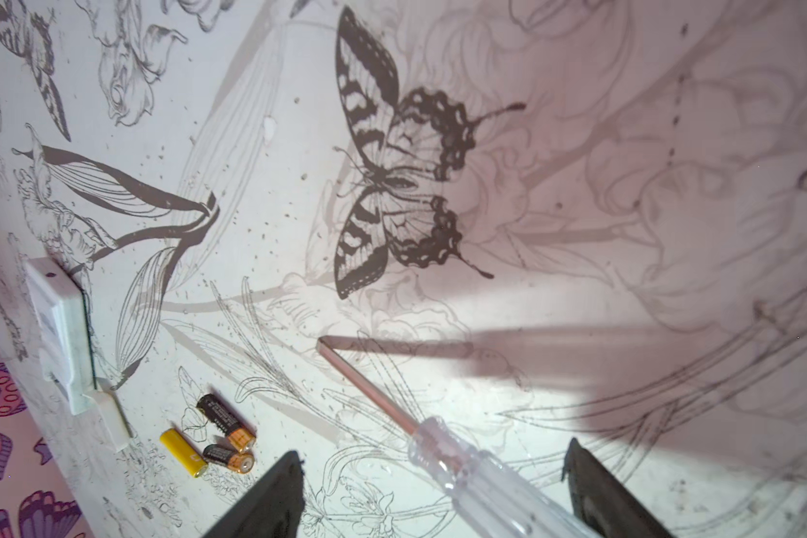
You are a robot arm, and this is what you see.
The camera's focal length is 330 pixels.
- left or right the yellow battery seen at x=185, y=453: Left
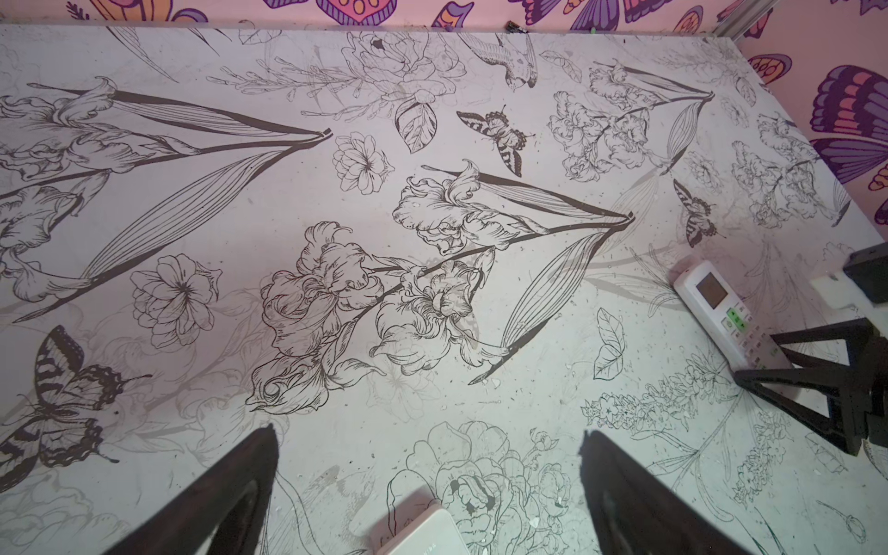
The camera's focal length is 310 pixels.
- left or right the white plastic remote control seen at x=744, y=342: Right
